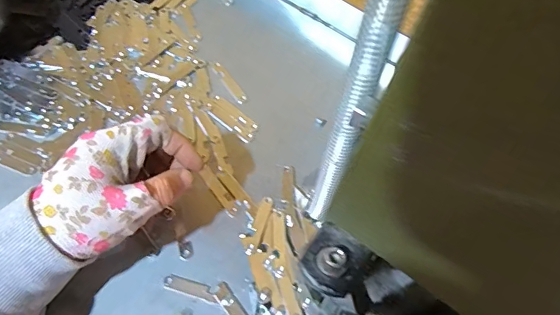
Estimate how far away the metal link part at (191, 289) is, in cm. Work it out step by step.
Endpoints: (164, 279), (216, 296)
True span ~ 4.1 cm
Apparent span = sqrt((216 - 164)**2 + (296 - 279)**2) = 55 px
Focal length ~ 450 px
Depth = focal length * true span / apparent span = 450 * 4.1 / 55 = 33.5 cm
